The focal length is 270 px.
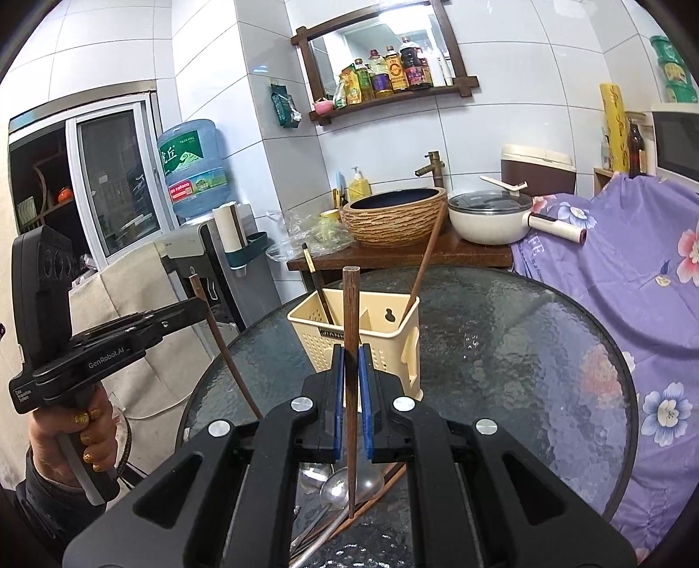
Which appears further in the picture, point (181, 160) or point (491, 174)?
point (491, 174)

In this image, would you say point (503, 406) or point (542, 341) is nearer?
point (503, 406)

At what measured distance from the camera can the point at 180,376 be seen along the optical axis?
3.401 ft

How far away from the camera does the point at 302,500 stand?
230 millimetres

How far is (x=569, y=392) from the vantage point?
0.253 meters

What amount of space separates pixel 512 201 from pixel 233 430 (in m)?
0.829

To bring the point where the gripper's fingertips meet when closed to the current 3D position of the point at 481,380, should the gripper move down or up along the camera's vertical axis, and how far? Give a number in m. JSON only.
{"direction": "down", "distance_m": 0.104}

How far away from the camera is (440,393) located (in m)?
0.339

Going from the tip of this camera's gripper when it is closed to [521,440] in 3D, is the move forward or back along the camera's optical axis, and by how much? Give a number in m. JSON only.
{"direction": "forward", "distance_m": 0.099}

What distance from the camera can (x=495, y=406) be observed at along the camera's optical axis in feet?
0.947

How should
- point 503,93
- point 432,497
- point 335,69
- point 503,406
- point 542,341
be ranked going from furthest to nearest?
point 335,69 > point 503,93 > point 542,341 > point 503,406 > point 432,497

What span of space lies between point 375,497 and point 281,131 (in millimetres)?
1165

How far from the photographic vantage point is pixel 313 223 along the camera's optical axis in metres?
1.039

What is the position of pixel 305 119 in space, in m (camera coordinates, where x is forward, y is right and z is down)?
(1.093, -0.209, -0.767)

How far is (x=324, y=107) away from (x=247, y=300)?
35.44 inches

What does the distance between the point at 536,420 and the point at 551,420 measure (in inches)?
0.86

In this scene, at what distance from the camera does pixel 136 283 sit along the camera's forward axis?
86.9 centimetres

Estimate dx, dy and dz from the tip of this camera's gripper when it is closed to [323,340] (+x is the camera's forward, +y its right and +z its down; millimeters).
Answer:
(168, -30, 28)

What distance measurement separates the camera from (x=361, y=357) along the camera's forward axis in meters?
0.114

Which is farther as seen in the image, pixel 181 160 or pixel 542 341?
pixel 181 160

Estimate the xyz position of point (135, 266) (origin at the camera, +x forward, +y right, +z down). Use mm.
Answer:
(865, -895, -65)

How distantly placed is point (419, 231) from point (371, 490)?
750 millimetres

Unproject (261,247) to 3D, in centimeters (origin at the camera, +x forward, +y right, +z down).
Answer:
(99.4, -33.7, -13.2)

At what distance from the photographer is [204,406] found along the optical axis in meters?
0.399

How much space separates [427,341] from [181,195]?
0.976 m

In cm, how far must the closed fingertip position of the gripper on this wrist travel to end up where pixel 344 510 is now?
22.3

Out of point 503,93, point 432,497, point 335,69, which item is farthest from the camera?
point 335,69
